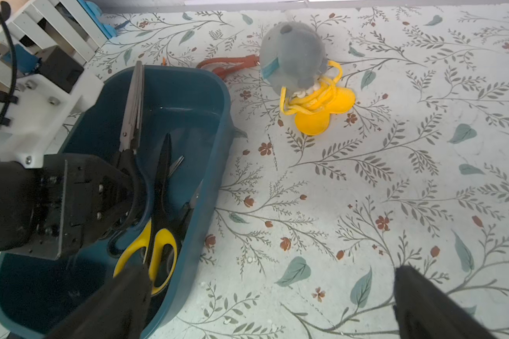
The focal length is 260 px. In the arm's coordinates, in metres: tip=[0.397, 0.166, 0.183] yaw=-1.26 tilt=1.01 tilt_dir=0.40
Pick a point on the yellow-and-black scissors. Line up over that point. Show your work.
Yellow-and-black scissors: pixel (156, 239)
Where the gripper would land: (296, 294)
Error right in the image: about -0.138 m
Error up in the image: about 0.045 m
Image right, in the arm's axes = (cos(yaw), sin(yaw)) = (cos(-1.26), sin(-1.26)) = (0.306, -0.952)
Image up, in the arm's axes = (-sin(yaw), cos(yaw)) = (0.952, 0.306)
Move = error right * image right + error up * image up = -0.138 * (0.306, -0.952) + 0.045 * (0.952, 0.306) = (0.001, 0.145) m
New position = tip + move = (0.397, 0.166) + (0.001, 0.145) = (0.398, 0.311) m
Distance to move = sqrt(0.001^2 + 0.145^2) = 0.145 m
Lined up before moving (within 0.02 m)? 0.145 >= 0.02, so no
